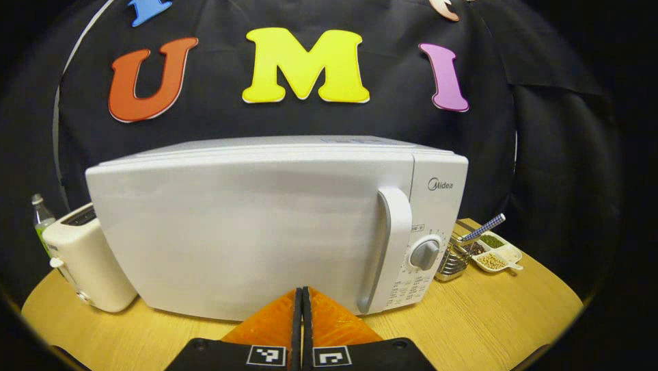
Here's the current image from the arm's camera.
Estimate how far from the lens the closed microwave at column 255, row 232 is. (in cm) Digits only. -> 15.9
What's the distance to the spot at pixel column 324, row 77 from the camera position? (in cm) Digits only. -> 50.7
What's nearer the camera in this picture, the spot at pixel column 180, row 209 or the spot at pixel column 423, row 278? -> spot at pixel column 180, row 209
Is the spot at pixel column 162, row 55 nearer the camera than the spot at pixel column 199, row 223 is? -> No
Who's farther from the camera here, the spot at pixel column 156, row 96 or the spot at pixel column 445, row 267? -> spot at pixel column 156, row 96
